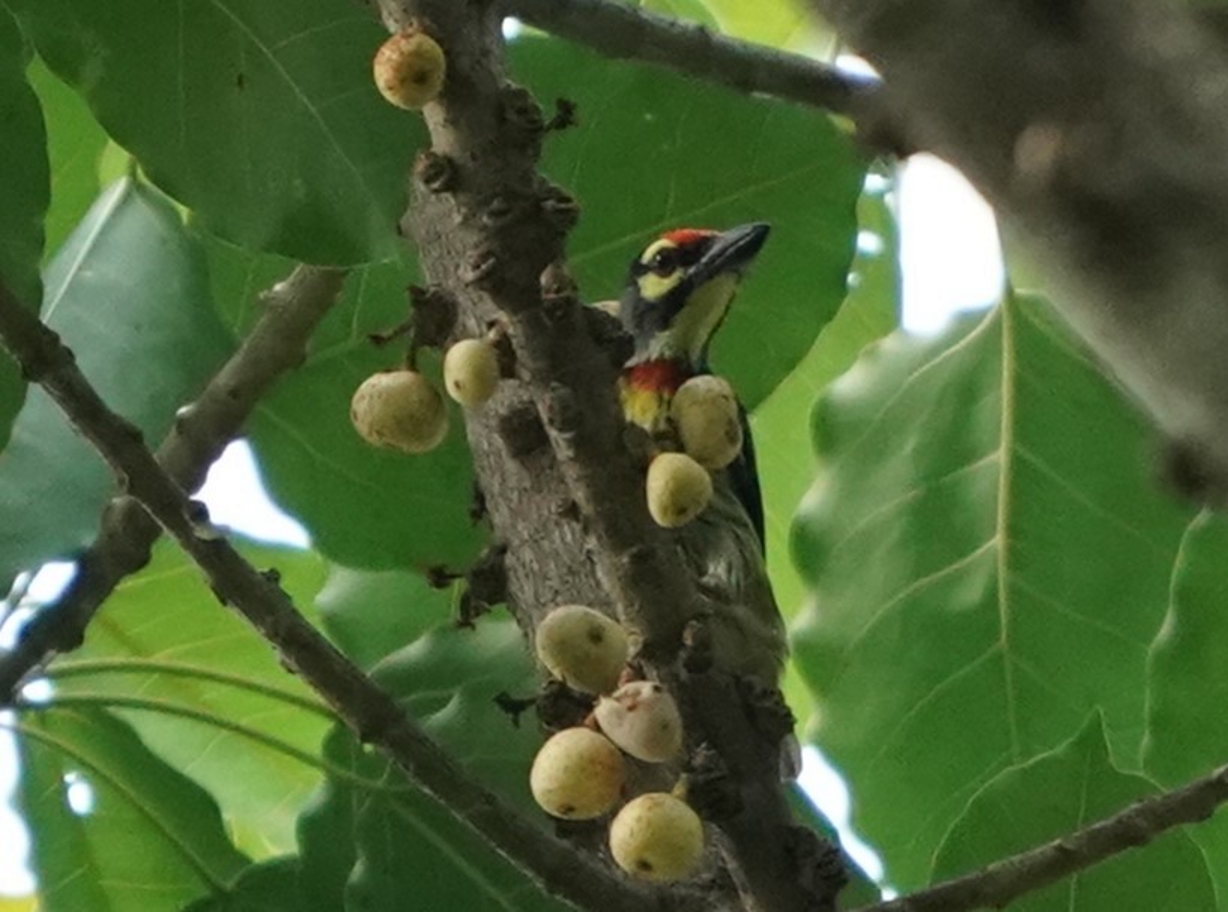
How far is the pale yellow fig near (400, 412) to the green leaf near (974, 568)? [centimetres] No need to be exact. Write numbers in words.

twenty-one centimetres

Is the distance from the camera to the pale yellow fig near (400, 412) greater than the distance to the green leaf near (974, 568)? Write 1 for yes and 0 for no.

0

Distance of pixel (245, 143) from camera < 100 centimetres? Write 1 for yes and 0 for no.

1

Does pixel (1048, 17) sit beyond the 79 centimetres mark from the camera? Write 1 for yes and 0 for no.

0

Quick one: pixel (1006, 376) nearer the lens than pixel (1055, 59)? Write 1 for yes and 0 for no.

0

